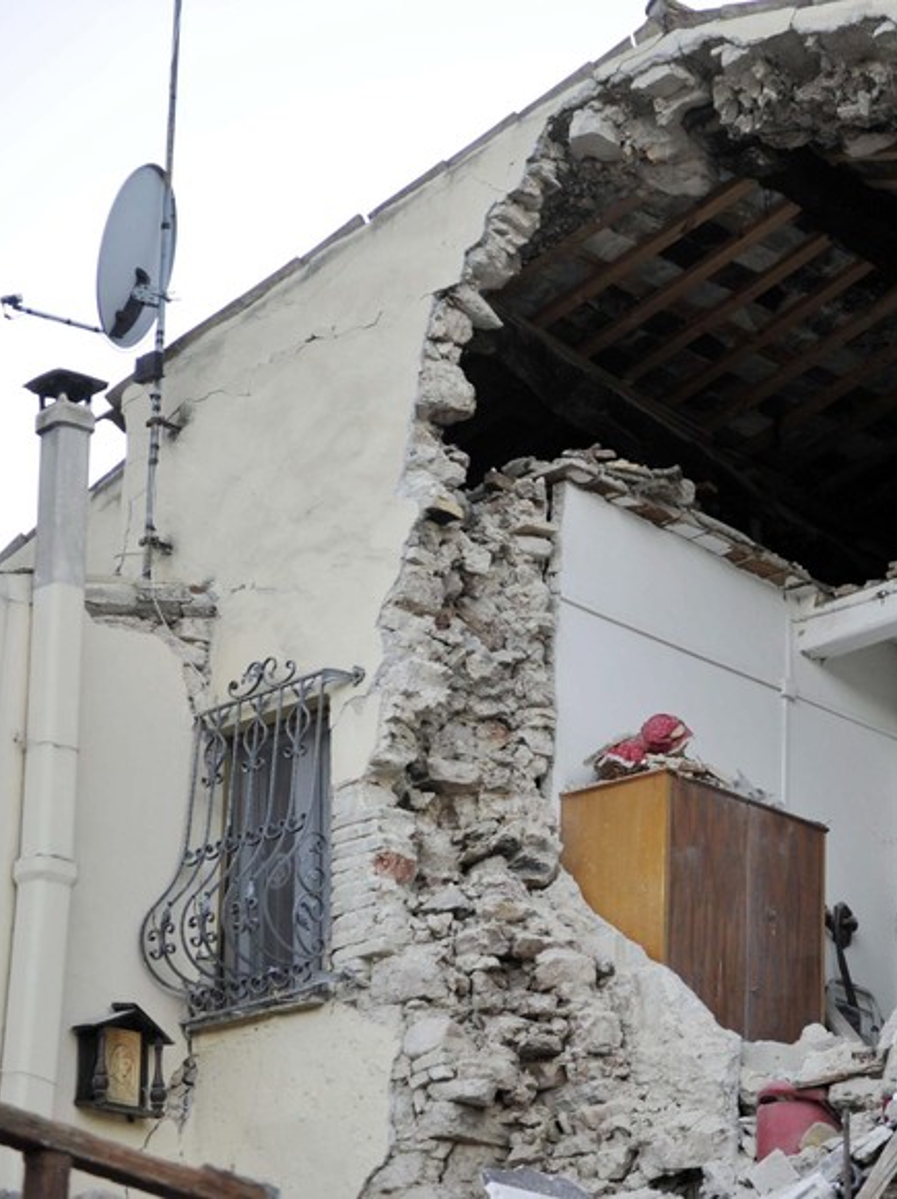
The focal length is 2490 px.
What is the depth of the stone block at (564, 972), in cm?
1035.2
